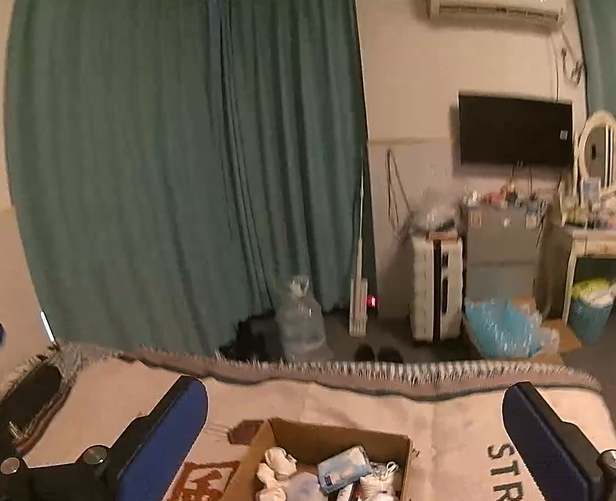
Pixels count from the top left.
Could you estimate how far the pale blue packet at (343, 464) is from the camera?
(a) 0.27 meters
(b) 0.68 meters
(c) 1.07 meters
(d) 0.43 meters
d
From the camera, how far is the blanket at (472, 496)?
(a) 0.84 meters
(b) 0.56 meters
(c) 0.38 meters
c
Say the depth of the cardboard box at (314, 496).
(a) 0.40 meters
(b) 0.19 meters
(c) 0.28 meters
(d) 0.59 meters
a
Distance from camera to the surface at (433, 236): does it exceed 3 meters?
(a) Yes
(b) No
b
How far back from the lens is the surface at (121, 202)?
(a) 1.40 meters
(b) 2.52 meters
a
Is the gap between the camera and the surface at (322, 157) smaller than 5 meters?
(a) No
(b) Yes
b
